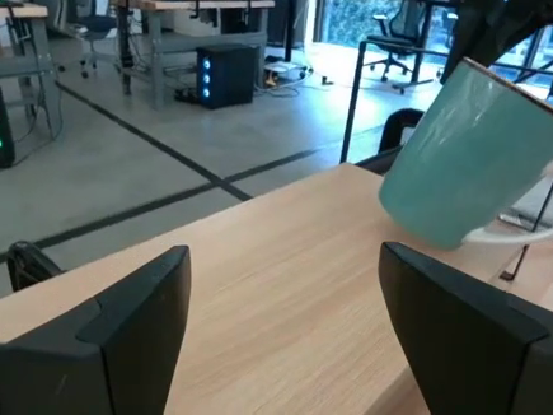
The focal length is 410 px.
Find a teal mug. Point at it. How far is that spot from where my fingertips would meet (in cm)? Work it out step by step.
Where the fingertips would meet: at (283, 262), depth ≈ 11.0 cm
Teal mug: at (493, 140), depth ≈ 27.3 cm
Ahead = object depth − fingertip depth = 27.3 − 11.0 = 16.3 cm
Right of the fingertips ≈ 15.6 cm
Down from the fingertips ≈ -5.2 cm
Distance = √(ahead² + right² + down²) = √(16.3² + 15.6² + (-5.2)²) = 23.2 cm
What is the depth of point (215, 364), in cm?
22.3
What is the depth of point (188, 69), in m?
4.516
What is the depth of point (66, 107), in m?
3.314
